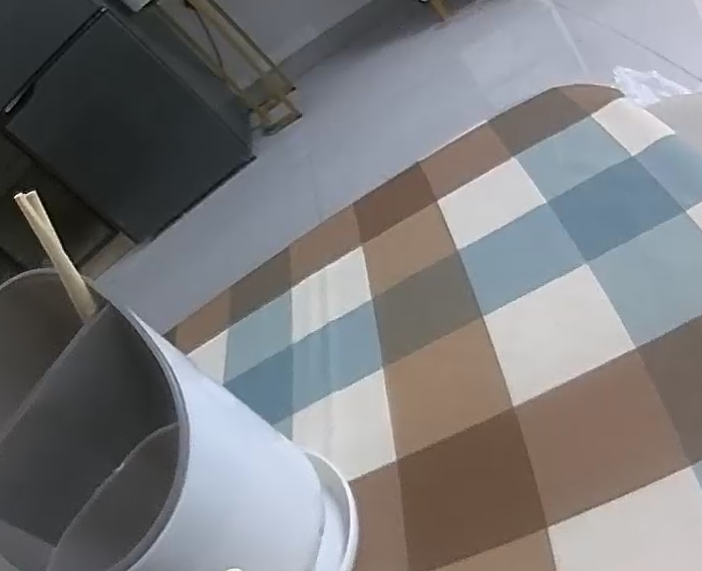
Is it more than 2 metres from the camera to the spot at pixel (497, 55)? Write 1 for yes and 0 for no.
0
The spot at pixel (320, 467) closer than 0.14 metres to the lens? Write 1 for yes and 0 for no.
0
Could you estimate how far the spot at pixel (211, 357) is from the camera (meters)? Just the number.
0.459
Compute the depth difference, the spot at pixel (661, 22) minus the spot at pixel (3, 531). Answer in meters. Just the number.
0.900
Give me the depth of the spot at pixel (388, 155). Answer in meters. Just the number.
1.346
